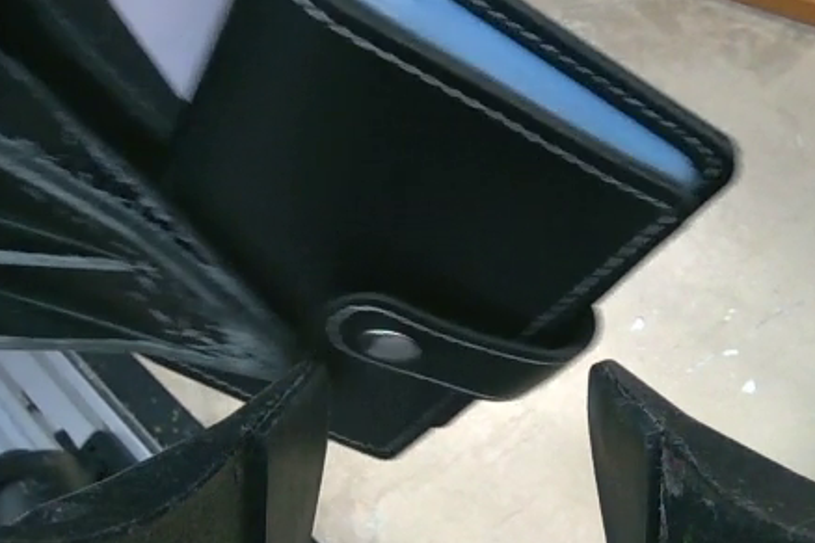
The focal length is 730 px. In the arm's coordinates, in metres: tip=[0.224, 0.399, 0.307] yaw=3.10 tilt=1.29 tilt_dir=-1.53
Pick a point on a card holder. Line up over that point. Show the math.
Card holder: at (432, 160)
Going straight down, the gripper lands at: (456, 377)
Gap right in the image ≈ 0.014 m (measured in the arm's xy plane; from this camera angle, the point appears left of the landing spot)
Gap up in the image ≈ 0.016 m
Image right, in the arm's axes = (cos(yaw), sin(yaw)) = (cos(3.10), sin(3.10)) = (-0.999, 0.042)
Image up, in the arm's axes = (-sin(yaw), cos(yaw)) = (-0.042, -0.999)
Move = gap right × image right + gap up × image up = 0.014 × (-0.999, 0.042) + 0.016 × (-0.042, -0.999) = (-0.015, -0.015) m
New position = tip + move = (0.224, 0.399) + (-0.015, -0.015) = (0.209, 0.384) m
Distance to move = √((-0.015)² + (-0.015)²) = 0.021 m
Lined up to begin with (within 0.02 m)? 0.021 ≥ 0.02, so no
